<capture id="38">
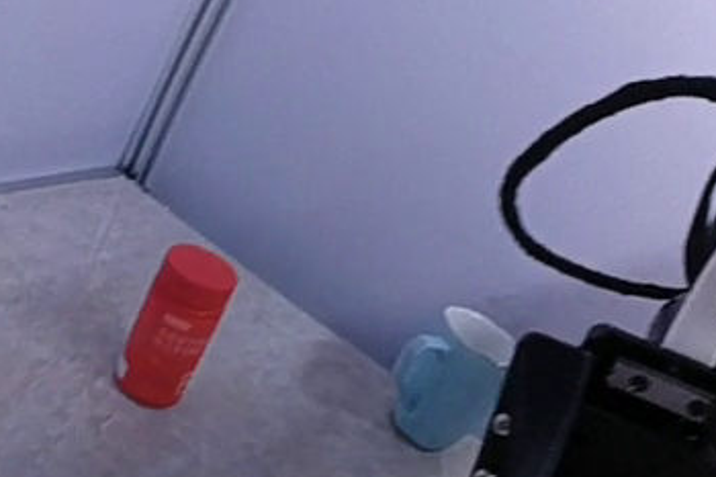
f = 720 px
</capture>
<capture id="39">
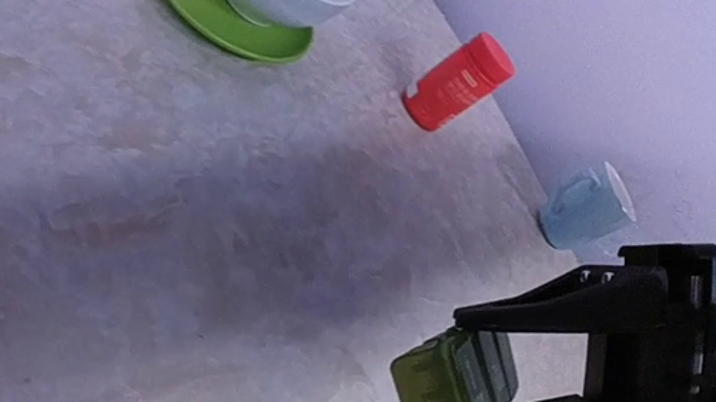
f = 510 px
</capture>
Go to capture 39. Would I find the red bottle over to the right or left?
right
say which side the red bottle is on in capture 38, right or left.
left
